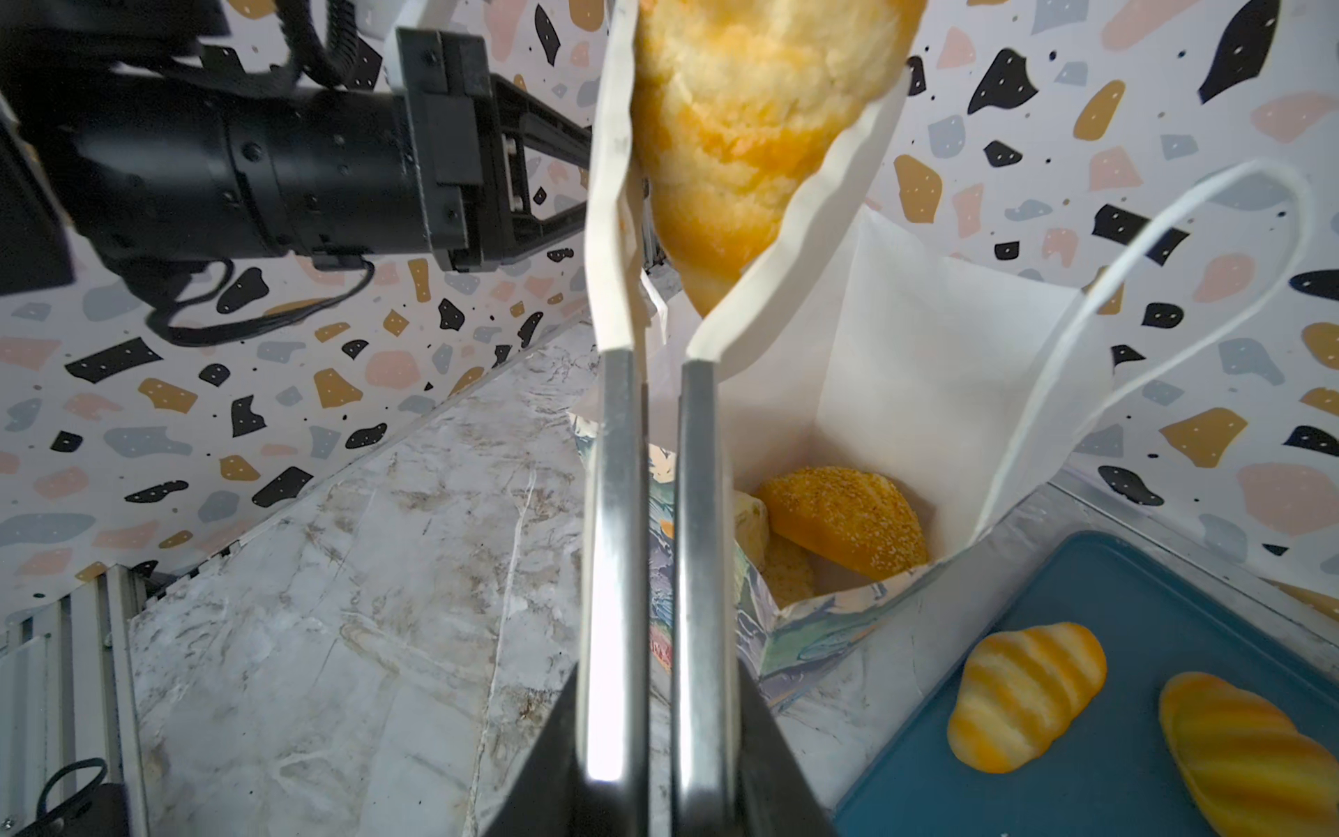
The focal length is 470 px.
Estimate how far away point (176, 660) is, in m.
0.415
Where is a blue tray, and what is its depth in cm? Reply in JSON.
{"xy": [1104, 782], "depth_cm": 30.3}
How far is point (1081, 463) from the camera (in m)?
0.456
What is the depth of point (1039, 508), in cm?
42.7
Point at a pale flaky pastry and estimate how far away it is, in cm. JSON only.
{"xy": [760, 77], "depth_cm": 9.1}
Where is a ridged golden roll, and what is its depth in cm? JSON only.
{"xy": [1034, 675], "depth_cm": 31.4}
